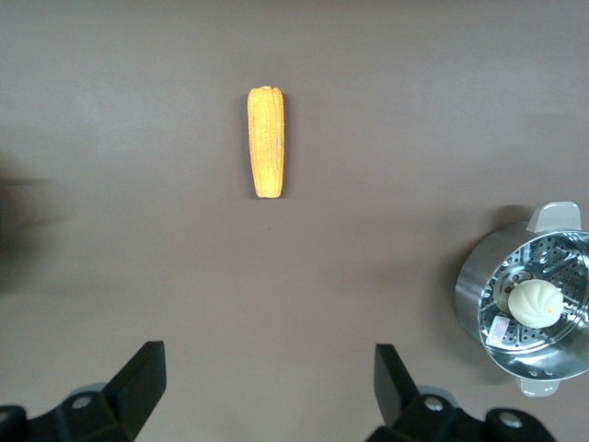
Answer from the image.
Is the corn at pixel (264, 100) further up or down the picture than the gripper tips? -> up
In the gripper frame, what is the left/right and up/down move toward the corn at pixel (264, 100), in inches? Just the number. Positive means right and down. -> [-1.2, -7.3]
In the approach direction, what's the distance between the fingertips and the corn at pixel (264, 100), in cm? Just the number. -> 34.0
